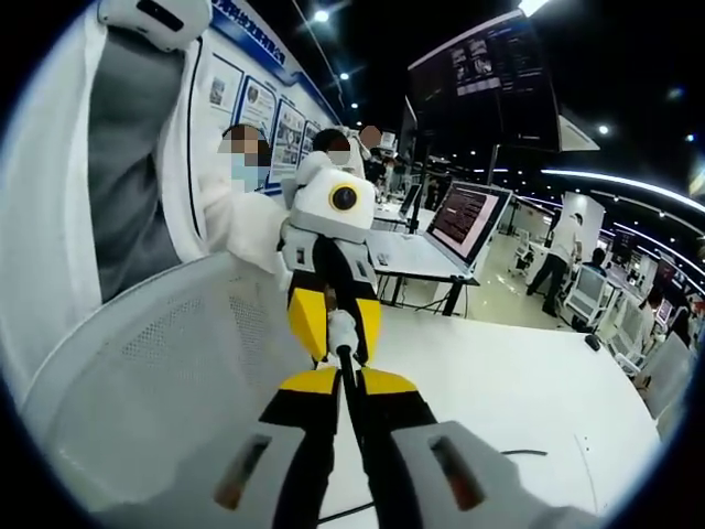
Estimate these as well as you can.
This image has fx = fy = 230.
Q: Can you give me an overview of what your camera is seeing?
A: I see a busy, brightly lit office or lab with a dark ceiling, white desks, screens and several people. In the middle, a white, black and yellow gripper with a camera-like round lens faces me, its jaws meeting mine over a white table. Posters line the wall on the left, and people stand or sit among chairs on the right.
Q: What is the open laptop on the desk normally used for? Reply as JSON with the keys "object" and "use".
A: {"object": "laptop", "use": "computing tasks such as writing, programming and viewing information"}
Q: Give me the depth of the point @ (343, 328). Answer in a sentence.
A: Relative to the camera, the point @ (343, 328) sits at a depth of 15 centimeters.
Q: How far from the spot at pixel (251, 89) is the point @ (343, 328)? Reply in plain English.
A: Straight-line distance, the point @ (343, 328) to the spot at pixel (251, 89): 236 centimeters.
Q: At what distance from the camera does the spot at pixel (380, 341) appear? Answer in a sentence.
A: The spot at pixel (380, 341) is at a depth of 49 centimeters.
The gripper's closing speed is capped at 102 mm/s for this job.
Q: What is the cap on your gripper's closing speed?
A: 102 mm/s
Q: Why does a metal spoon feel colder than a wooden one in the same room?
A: Metal conducts heat away from your hand faster than wood does, so it feels colder even at the same temperature.
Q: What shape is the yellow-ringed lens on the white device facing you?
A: Round
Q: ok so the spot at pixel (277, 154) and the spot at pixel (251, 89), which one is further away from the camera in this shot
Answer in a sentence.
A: Of the spot at pixel (277, 154) and the spot at pixel (251, 89), the more remote from the camera is the spot at pixel (277, 154).
